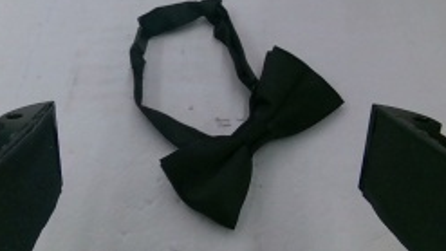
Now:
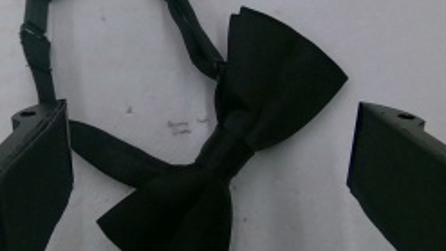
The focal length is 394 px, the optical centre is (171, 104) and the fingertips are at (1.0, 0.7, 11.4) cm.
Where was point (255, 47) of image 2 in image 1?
[280, 71]
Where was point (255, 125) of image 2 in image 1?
[274, 117]
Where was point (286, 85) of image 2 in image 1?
[298, 96]
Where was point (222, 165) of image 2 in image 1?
[248, 138]
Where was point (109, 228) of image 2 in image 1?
[166, 167]
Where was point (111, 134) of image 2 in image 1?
[175, 119]
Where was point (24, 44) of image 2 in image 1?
[131, 56]
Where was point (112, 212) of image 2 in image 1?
[169, 157]
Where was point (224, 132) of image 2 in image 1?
[253, 119]
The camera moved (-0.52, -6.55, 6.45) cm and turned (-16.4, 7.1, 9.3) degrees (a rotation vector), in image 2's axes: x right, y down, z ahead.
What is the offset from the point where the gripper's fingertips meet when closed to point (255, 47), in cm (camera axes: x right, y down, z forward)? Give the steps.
Match in image 1: (280, 71)
Lens distortion: small
Without the rotation = (280, 71) rotated by (16.4, -7.1, -9.3) degrees = (218, -60)
Disparity in y = -60 − 47 = -107 px
Pixels from centre = -60 − 104 = -164 px
Depth = (focal length × move down − pixels from centre × move ahead) / disparity = (394 × (-6.55) − (-164) × 6.45) / (-107) = (-2580.7 − (-1057.8)) / (-107) = -1522.9 / (-107) = 14.2 cm
Right of the camera = (x − centre x) × depth / focal length = (255 − 171) × 14.2 / 394 = 3.0 cm
Down from the camera = (y − centre y) × depth / focal length = (47 − 104) × 14.2 / 394 = -2.1 cm
From the fingertips = (right, down, depth) − fingertips = (3.0, -2.1, 14.2) − (1.0, 0.7, 11.4) = (2.0, -2.8, 2.8) cm
If I closed now, would that point be between the fingertips? no
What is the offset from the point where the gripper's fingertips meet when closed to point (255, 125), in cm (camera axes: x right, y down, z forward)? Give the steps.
Match in image 1: (274, 117)
Lens distortion: small
Without the rotation = (274, 117) rotated by (16.4, -7.1, -9.3) degrees = (217, -10)
Disparity in y = -10 − 125 = -135 px
Pixels from centre = -10 − 104 = -114 px
Depth = (focal length × move down − pixels from centre × move ahead) / disparity = (394 × (-6.55) − (-114) × 6.45) / (-135) = (-2580.7 − (-735.3)) / (-135) = -1845.4 / (-135) = 13.7 cm
Right of the camera = (x − centre x) × depth / focal length = (255 − 171) × 13.7 / 394 = 2.9 cm
Down from the camera = (y − centre y) × depth / focal length = (125 − 104) × 13.7 / 394 = 0.7 cm
From the fingertips = (right, down, depth) − fingertips = (2.9, 0.7, 13.7) − (1.0, 0.7, 11.4) = (1.9, 0.0, 2.3) cm
If I closed now, would that point be between the fingertips? no
